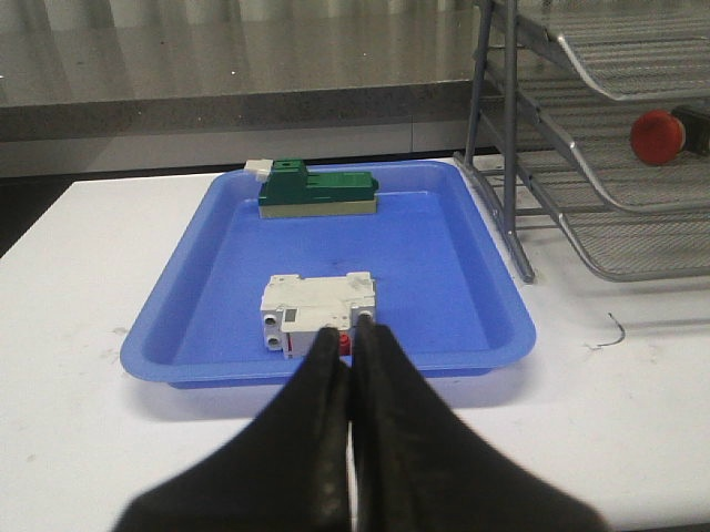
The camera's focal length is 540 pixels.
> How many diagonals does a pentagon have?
Five diagonals
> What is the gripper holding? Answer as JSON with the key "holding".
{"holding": null}
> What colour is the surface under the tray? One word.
White
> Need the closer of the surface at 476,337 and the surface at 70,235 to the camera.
surface at 476,337
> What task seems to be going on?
A gripper seems to be reaching for parts in a tray, perhaps to pick or sort them.
